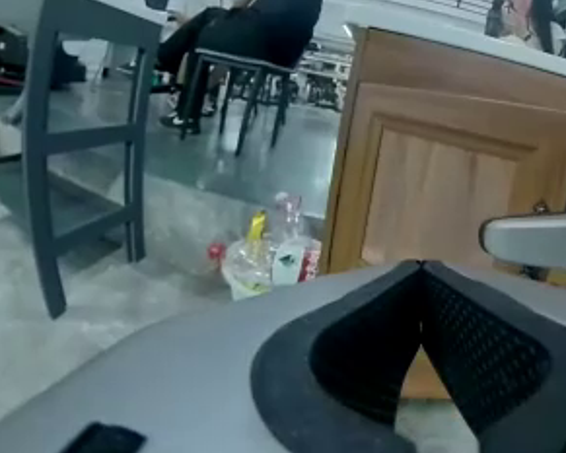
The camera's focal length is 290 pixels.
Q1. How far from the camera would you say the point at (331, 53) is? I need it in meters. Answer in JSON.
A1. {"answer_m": 5.703}

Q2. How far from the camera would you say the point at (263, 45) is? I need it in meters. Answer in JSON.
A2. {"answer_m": 1.189}

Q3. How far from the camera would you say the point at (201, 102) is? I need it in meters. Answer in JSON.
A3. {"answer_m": 1.474}

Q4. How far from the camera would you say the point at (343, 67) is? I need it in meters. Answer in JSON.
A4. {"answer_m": 5.700}

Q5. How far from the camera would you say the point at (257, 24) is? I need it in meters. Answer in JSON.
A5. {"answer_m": 1.140}

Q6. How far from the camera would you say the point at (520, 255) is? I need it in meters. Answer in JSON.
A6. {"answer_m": 0.149}

